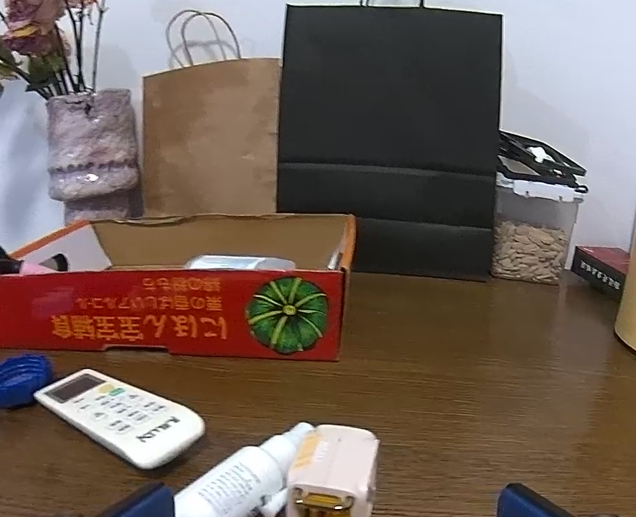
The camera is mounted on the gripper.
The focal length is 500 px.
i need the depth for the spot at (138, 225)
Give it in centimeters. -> 56.9
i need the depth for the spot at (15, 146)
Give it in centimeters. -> 73.7
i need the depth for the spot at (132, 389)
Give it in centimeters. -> 27.9
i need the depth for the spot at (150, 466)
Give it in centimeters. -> 21.3
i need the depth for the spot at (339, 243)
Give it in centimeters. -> 55.4
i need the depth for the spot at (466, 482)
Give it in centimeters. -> 22.6
